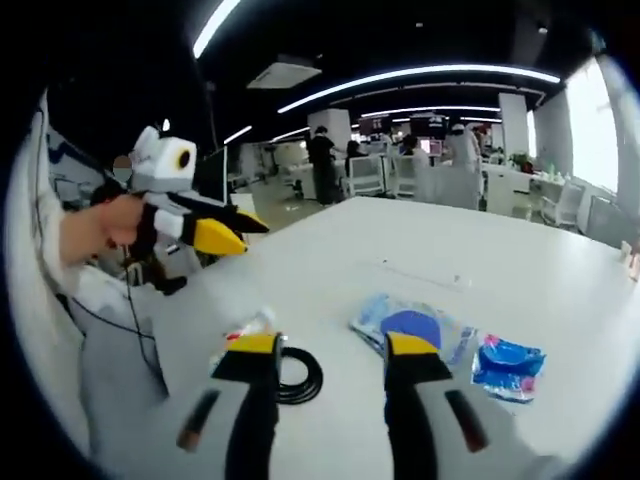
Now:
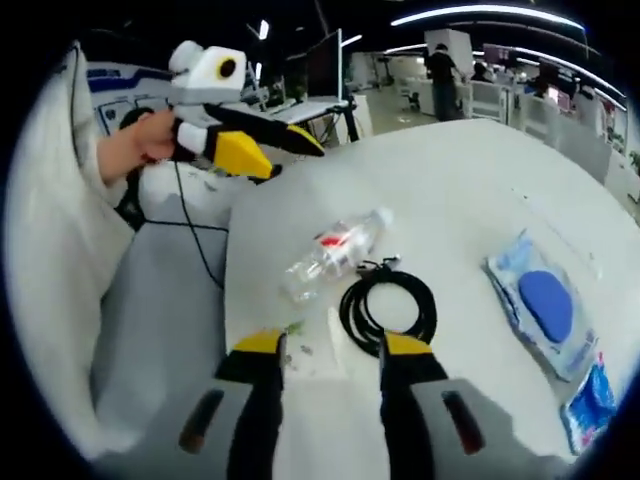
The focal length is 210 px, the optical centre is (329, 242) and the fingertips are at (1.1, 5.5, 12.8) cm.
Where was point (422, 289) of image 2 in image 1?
[307, 355]
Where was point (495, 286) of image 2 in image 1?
[361, 336]
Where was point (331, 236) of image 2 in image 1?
[234, 332]
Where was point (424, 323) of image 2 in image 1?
[314, 377]
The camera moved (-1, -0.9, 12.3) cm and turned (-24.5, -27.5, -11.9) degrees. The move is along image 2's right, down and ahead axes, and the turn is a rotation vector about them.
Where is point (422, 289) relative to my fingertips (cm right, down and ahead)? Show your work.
Match in image 1: (307, 355)
Lens distortion: too large to triangulate
Estimated depth ≈ 22.3 cm
Right of the camera ≈ 10.8 cm
Down from the camera ≈ 5.4 cm
From the fingertips = (right, down, depth) - fingertips = (10.8, 5.4, 22.3) - (1.1, 5.5, 12.8) = (9.7, -0.1, 9.5) cm
Would the fingertips close on that exact spot? no
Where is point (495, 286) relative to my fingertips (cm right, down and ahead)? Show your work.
Match in image 1: (361, 336)
Lens distortion: too large to triangulate
Estimated depth ≈ 19.9 cm
Right of the camera ≈ 20.8 cm
Down from the camera ≈ 5.5 cm
From the fingertips = (right, down, depth) - fingertips = (20.8, 5.5, 19.9) - (1.1, 5.5, 12.8) = (19.7, 0.0, 7.1) cm
Would the fingertips close on that exact spot? no
